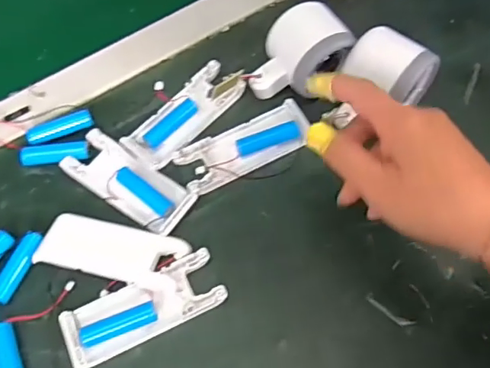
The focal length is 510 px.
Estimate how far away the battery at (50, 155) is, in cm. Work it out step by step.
Edge pixels: (19, 158), (88, 149)
Physical size ≈ 5.6 cm
Apparent size = sqrt((88 - 19)^2 + (158 - 149)^2) = 70 px
Depth = focal length * physical size / apparent size = 510 * 5.6 / 70 = 40.8 cm
